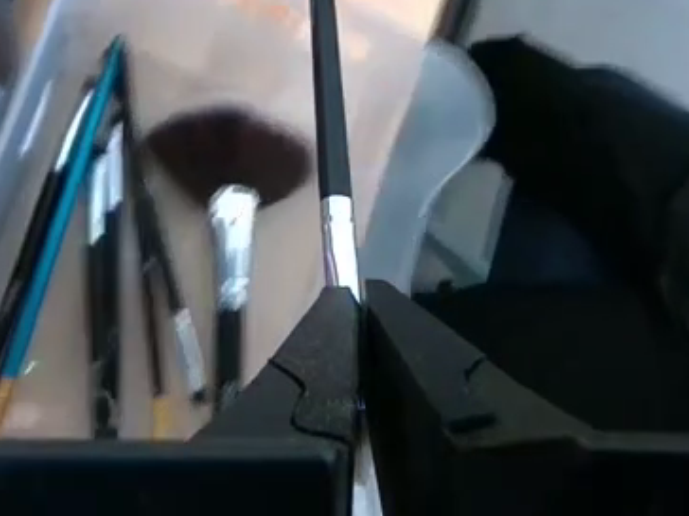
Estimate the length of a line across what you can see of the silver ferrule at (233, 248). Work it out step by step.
Real size: about 4.7 cm
Opposite edges: (233, 186), (233, 309)
Apparent size = 309 - 186 = 123 px
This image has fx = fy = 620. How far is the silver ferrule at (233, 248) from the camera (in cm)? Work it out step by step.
Distance from the camera = focal length * real size / apparent size = 620 * 4.7 / 123 = 23.7 cm
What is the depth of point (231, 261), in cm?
23.6
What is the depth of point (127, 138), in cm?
23.4
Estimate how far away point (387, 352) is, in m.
0.08
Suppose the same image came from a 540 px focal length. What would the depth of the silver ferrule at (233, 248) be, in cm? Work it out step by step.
Distance from the camera = focal length * real size / apparent size = 540 * 4.7 / 123 = 20.6 cm
